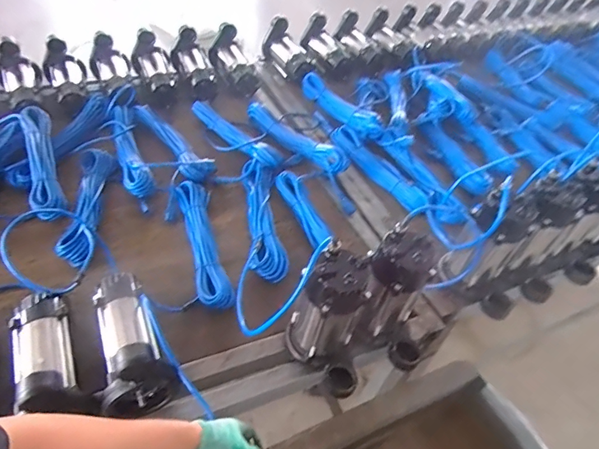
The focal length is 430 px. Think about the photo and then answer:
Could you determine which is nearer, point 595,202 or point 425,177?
point 595,202

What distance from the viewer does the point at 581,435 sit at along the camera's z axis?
5.432 feet

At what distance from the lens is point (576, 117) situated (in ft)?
4.573

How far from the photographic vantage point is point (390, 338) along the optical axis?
822 mm

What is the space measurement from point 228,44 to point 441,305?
1.005 m

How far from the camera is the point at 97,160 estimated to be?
1.014 m

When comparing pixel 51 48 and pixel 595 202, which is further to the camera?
pixel 51 48

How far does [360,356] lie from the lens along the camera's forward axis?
0.833 meters

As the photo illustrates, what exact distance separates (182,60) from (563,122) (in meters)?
1.194

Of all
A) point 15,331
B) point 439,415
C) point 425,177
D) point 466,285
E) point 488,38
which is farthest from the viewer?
point 488,38

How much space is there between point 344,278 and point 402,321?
0.228m

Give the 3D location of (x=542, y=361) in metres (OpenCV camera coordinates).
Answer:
(0.935, 0.533, 1.760)

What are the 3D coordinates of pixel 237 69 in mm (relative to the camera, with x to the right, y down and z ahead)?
(-194, -485, 1337)

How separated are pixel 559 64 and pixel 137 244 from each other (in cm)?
174.9

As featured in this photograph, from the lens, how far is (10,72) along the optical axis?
115.0 centimetres

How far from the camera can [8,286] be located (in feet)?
2.563

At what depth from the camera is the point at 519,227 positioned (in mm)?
810

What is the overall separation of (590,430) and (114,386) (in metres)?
1.749

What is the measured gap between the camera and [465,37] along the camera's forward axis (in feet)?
5.616

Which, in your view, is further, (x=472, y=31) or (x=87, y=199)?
(x=472, y=31)

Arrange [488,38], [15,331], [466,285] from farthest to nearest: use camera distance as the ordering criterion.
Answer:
1. [488,38]
2. [466,285]
3. [15,331]

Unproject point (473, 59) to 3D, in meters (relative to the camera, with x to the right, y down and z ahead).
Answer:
(0.615, -0.587, 1.595)

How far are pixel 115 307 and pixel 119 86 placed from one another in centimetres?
66.4
